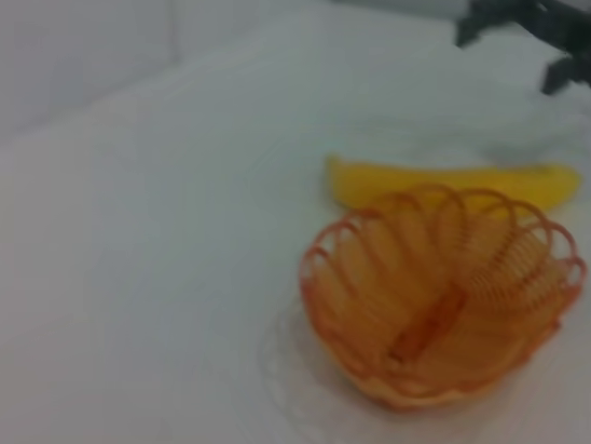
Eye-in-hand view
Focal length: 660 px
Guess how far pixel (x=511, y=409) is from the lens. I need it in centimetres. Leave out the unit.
32.1
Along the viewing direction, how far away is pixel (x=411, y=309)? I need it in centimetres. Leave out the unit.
36.9
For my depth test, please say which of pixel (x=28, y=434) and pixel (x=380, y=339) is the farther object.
pixel (x=380, y=339)
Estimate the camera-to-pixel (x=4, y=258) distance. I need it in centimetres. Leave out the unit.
41.5
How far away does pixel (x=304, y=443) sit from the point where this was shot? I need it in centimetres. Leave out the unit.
30.0
